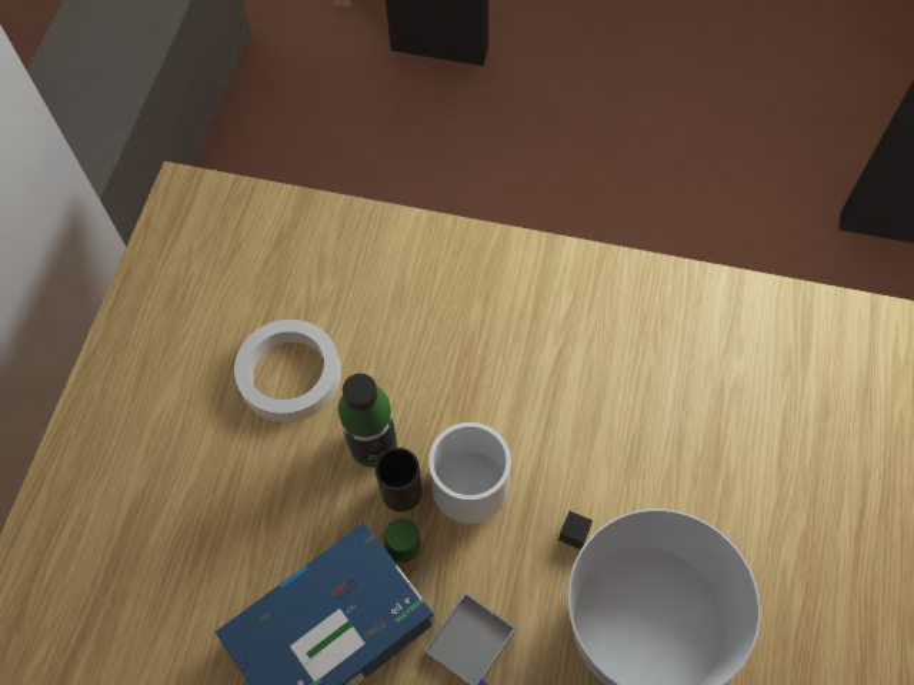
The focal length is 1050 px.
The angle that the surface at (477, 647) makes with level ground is 0°.
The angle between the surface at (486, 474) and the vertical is 90°.
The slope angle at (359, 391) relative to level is 0°.
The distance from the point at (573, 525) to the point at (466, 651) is 6 inches.
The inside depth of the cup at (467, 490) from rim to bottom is 3 inches.
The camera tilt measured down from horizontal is 63°.
